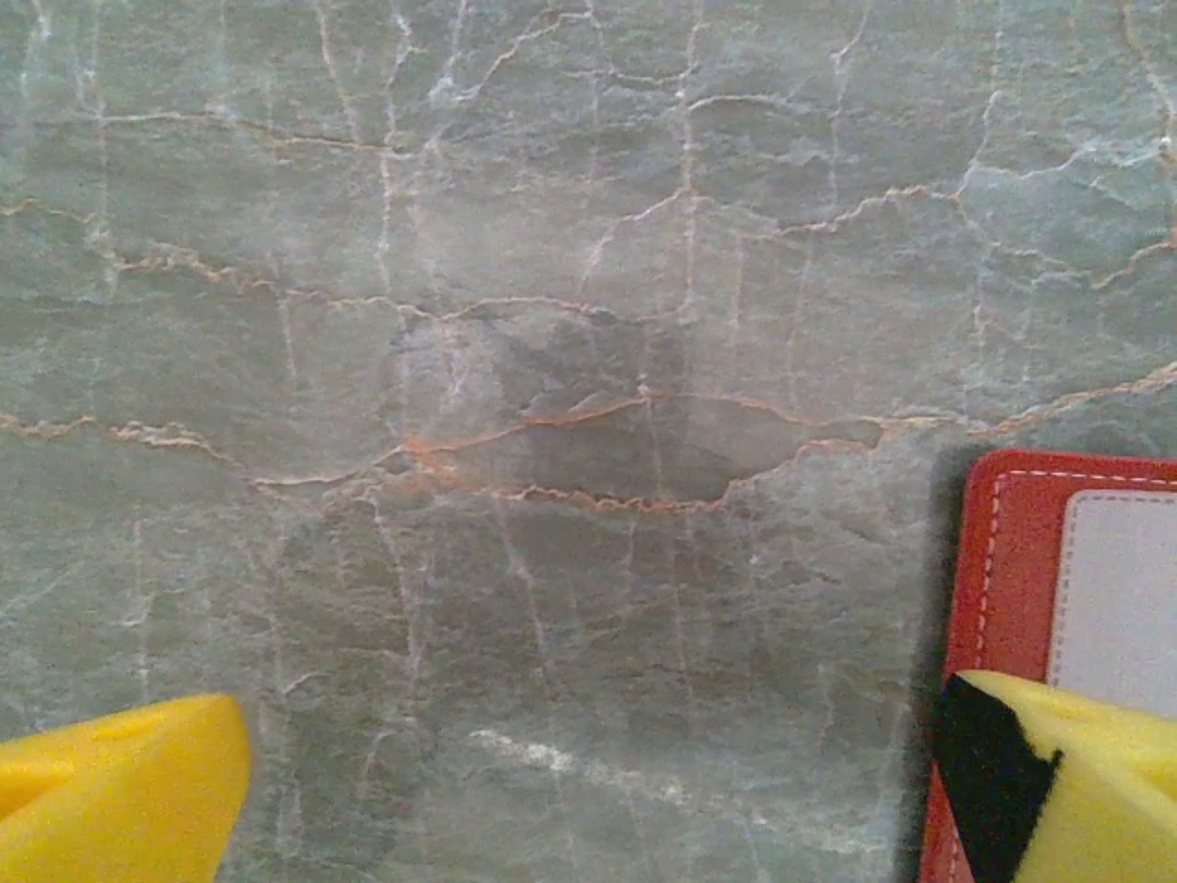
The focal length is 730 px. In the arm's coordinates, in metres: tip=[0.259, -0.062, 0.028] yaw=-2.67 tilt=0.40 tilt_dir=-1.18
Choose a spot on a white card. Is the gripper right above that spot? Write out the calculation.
White card: pixel (1113, 639)
Spot straight below the gripper: (585, 656)
Offset right in the picture: about 0.083 m
Offset up in the picture: about 0.002 m
Picture right, in the arm's axes = (cos(yaw), sin(yaw)) = (cos(-2.67), sin(-2.67)) = (-0.891, -0.454)
Picture up, in the arm's axes = (-sin(yaw), cos(yaw)) = (0.454, -0.891)
Move = offset right * picture right + offset up * picture up = 0.083 * (-0.891, -0.454) + 0.002 * (0.454, -0.891) = (-0.073, -0.039) m
New position = tip + move = (0.259, -0.062) + (-0.073, -0.039) = (0.186, -0.101) m
Distance to move = sqrt((-0.073)^2 + (-0.039)^2) = 0.083 m
Lined up (within 0.02 m)? 0.083 >= 0.02, so no
